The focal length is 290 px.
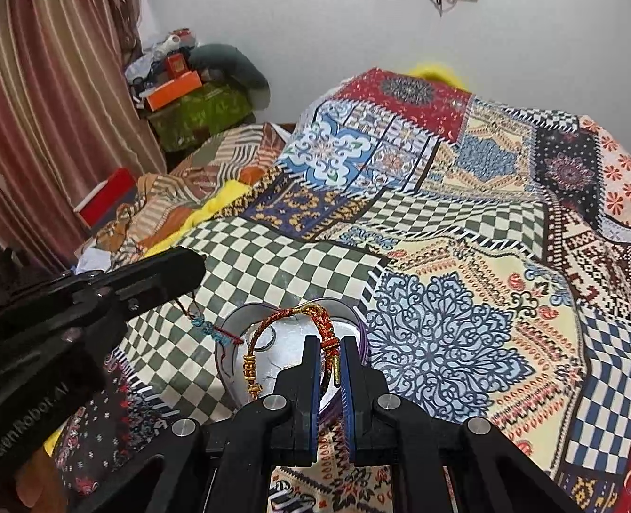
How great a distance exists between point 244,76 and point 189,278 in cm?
157.2

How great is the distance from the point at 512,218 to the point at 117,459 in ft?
1.362

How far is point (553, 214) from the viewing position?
24.5 centimetres

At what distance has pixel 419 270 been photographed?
0.212 meters

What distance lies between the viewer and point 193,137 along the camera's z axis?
4.350ft

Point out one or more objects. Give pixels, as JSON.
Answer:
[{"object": "silver dish", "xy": [282, 363]}]

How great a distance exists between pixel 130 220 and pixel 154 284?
826mm

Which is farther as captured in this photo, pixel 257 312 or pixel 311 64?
pixel 311 64

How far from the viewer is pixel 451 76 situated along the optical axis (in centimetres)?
95.7

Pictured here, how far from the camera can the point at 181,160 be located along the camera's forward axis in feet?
5.066

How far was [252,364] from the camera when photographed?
0.487ft

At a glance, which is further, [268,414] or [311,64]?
[311,64]

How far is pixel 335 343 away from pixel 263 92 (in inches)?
66.62

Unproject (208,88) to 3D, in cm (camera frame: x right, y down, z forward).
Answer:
(-55.0, -86.4, 124.0)

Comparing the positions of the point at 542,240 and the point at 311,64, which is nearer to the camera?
the point at 542,240

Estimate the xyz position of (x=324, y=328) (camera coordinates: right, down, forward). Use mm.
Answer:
(4, 31, 124)

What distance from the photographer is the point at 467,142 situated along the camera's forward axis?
16.71 inches

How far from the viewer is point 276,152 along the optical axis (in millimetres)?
874
